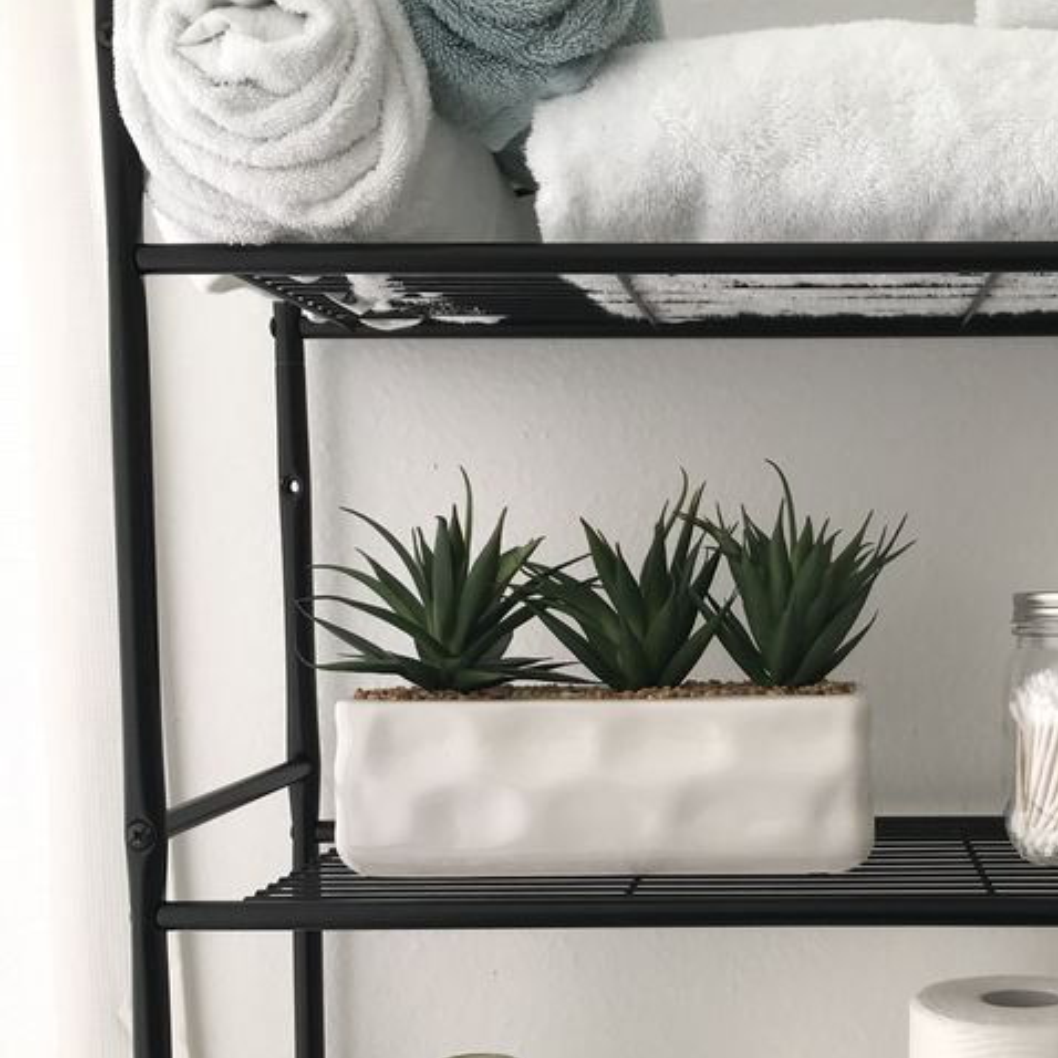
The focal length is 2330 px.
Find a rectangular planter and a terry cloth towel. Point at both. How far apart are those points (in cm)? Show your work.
Rectangular planter: pixel (605, 784), depth ≈ 99.5 cm
Terry cloth towel: pixel (979, 142), depth ≈ 94.3 cm
Offset in the image plane ≈ 30.4 cm
Depth offset = 99.5 - 94.3 = 5.2 cm
Total distance = √(offset in the image plane² + depth offset²) = √(30.4² + 5.2²) = 30.8 cm
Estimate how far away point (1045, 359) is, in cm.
118.3
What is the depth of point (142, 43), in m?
0.92
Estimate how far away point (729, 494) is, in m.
1.19
